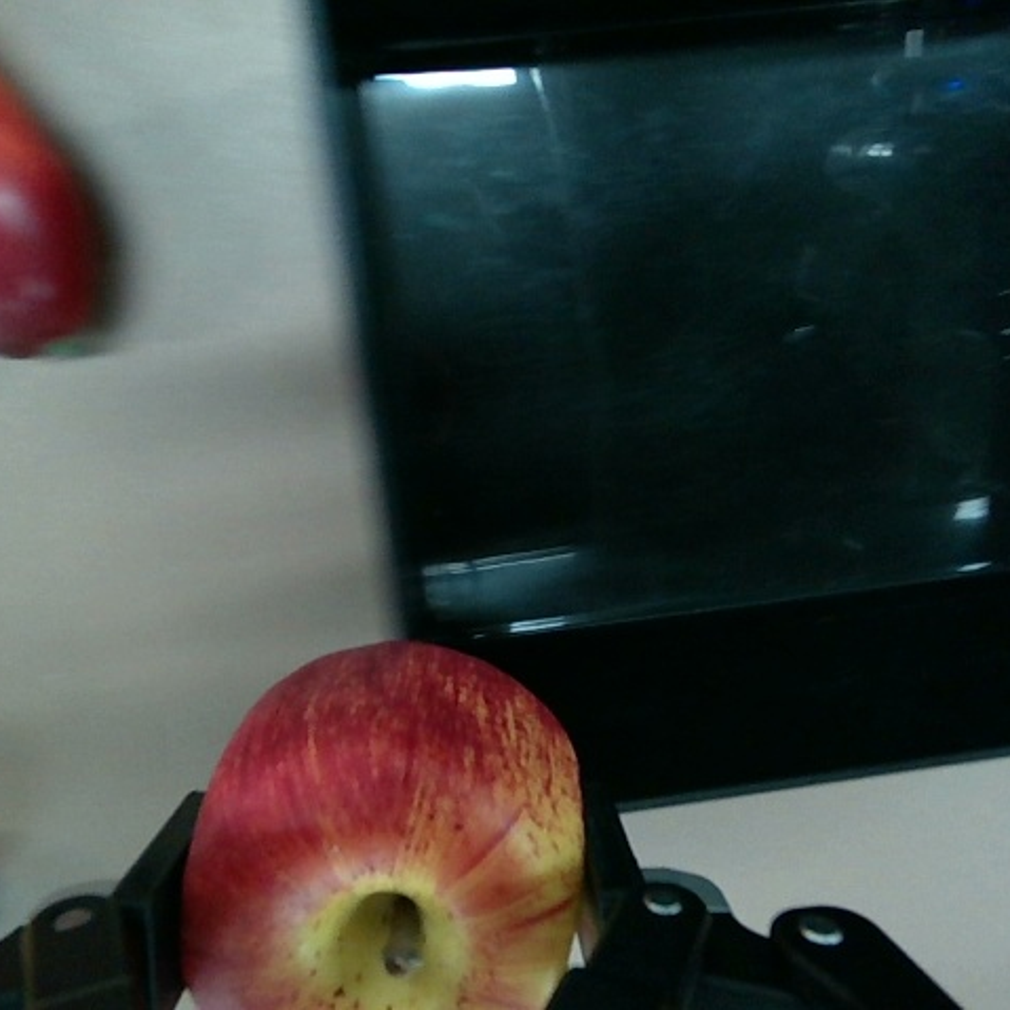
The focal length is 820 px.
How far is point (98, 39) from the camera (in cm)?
25.3
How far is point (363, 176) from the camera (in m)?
0.273
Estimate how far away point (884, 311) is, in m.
0.301
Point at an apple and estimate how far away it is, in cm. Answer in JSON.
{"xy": [384, 861], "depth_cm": 12.4}
